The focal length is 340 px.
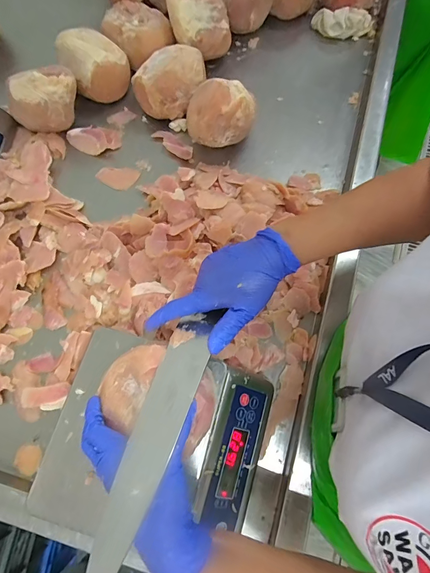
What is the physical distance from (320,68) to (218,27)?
0.771 feet

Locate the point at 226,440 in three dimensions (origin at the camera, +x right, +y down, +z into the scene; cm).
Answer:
(1.5, 20.2, 44.2)

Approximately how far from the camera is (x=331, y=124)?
2.190 feet

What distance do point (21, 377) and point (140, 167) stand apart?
1.405ft

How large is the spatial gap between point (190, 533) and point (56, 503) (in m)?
0.20

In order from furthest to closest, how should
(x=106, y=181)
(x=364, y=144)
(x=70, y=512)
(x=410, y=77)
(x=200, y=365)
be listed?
(x=410, y=77)
(x=106, y=181)
(x=364, y=144)
(x=70, y=512)
(x=200, y=365)

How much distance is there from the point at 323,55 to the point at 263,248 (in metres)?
0.63

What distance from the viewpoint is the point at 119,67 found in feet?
2.18

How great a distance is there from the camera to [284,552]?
1.020ft

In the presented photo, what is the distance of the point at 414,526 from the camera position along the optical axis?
0.21 m

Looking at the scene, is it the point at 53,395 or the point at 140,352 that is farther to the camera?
the point at 53,395

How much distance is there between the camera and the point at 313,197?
1.938 ft

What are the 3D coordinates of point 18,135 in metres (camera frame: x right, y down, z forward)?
(-0.403, -0.310, 0.694)

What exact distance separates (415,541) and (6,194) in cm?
72.8

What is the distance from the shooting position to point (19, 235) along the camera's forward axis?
0.61 metres

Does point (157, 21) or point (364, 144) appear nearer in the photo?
point (364, 144)

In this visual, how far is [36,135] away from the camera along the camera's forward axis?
67.7cm

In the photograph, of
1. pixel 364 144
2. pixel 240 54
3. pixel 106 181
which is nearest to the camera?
pixel 364 144

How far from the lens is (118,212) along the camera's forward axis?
649 mm

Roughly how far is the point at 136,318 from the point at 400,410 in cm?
36.6

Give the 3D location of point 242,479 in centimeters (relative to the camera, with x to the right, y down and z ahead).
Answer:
(3.6, 25.8, 45.0)

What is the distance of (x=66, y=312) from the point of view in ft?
1.89

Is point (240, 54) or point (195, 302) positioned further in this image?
point (240, 54)
